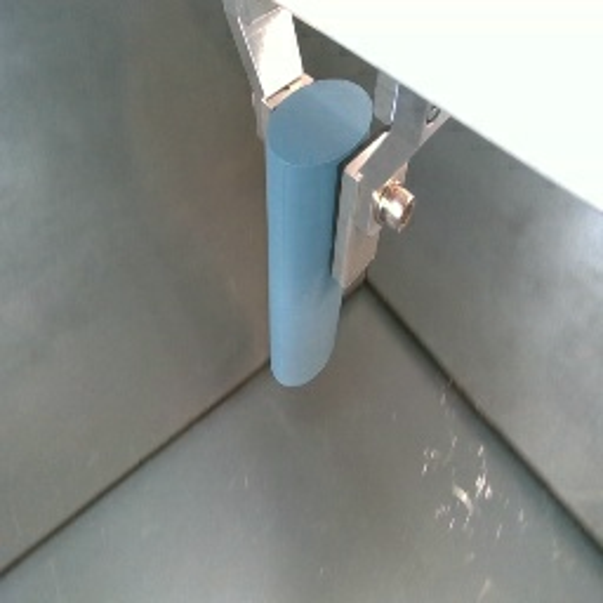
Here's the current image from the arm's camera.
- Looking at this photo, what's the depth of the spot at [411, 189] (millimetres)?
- That's 286 millimetres.
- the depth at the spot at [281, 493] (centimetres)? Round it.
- It's roughly 23 centimetres from the lens.
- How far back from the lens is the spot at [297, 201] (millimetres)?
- 129 millimetres or so.
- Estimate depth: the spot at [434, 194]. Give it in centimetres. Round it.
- Looks like 28 centimetres.
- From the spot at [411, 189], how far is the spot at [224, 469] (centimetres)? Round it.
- Roughly 21 centimetres.
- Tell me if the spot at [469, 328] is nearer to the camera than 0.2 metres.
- No.
